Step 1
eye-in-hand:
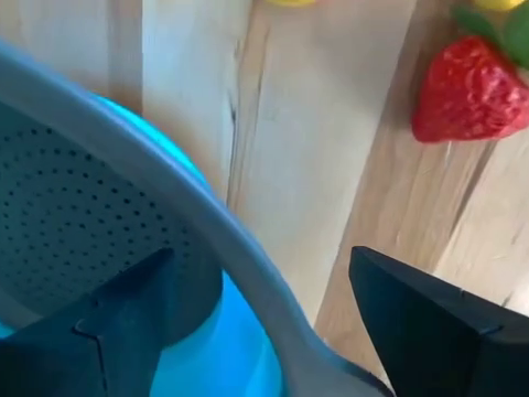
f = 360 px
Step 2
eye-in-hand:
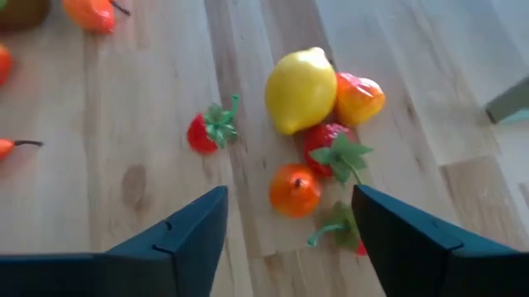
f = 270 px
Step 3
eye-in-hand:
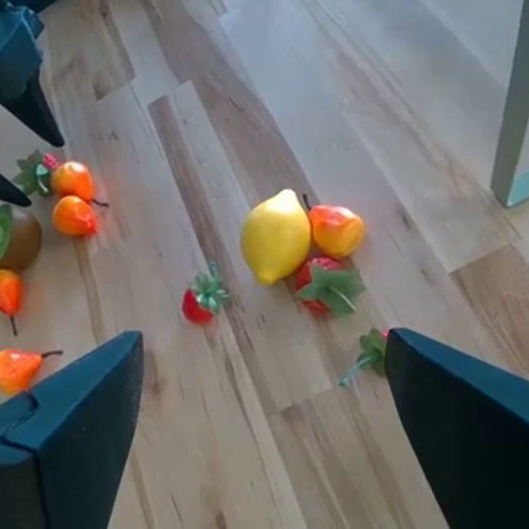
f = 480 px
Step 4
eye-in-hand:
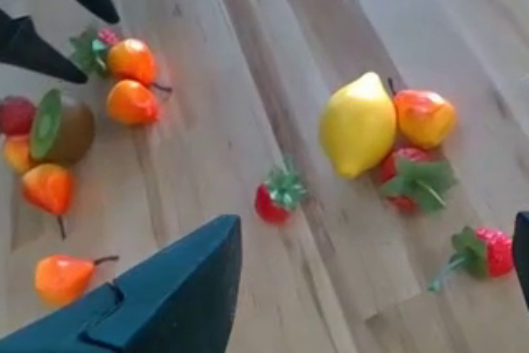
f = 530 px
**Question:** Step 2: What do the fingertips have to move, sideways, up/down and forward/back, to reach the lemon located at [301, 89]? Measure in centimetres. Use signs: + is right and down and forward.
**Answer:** +0.8, -3.3, +5.9

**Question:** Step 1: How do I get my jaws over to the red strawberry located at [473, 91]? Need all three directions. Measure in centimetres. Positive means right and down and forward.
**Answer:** +5.5, -4.9, +0.6

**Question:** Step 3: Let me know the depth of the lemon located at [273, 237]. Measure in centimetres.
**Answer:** 28.2

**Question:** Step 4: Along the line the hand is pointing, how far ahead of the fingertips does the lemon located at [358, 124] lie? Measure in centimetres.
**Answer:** 17.4

